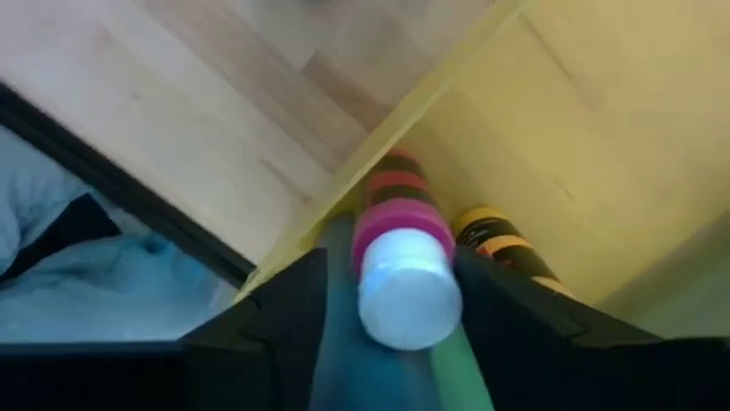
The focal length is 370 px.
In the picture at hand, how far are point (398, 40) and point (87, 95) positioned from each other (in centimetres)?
14.8

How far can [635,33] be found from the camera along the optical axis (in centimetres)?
16.2

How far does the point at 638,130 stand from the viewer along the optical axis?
0.18 metres

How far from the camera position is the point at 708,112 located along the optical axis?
6.89 inches

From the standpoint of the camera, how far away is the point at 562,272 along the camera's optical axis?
8.29 inches

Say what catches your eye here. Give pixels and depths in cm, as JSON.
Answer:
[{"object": "yellow-and-black bottle", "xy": [502, 244], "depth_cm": 15.8}, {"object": "tray", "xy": [593, 137], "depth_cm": 18.0}, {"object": "white cap", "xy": [402, 268], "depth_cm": 9.4}]

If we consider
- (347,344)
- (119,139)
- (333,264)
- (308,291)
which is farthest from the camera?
(119,139)

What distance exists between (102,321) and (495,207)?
0.52 meters

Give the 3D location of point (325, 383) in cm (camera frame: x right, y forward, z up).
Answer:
(-0.9, 9.0, -4.4)

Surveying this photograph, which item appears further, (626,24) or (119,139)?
(119,139)

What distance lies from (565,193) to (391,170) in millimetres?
103

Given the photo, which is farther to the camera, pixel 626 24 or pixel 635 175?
pixel 635 175

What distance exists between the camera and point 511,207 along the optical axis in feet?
0.64

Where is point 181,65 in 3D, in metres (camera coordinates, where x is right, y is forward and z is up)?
(-0.083, 0.168, 0.062)

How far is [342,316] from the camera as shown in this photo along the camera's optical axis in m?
0.11

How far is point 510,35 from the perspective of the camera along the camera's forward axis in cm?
16.3

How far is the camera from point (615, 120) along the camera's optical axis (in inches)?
6.98

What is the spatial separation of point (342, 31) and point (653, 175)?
0.17m
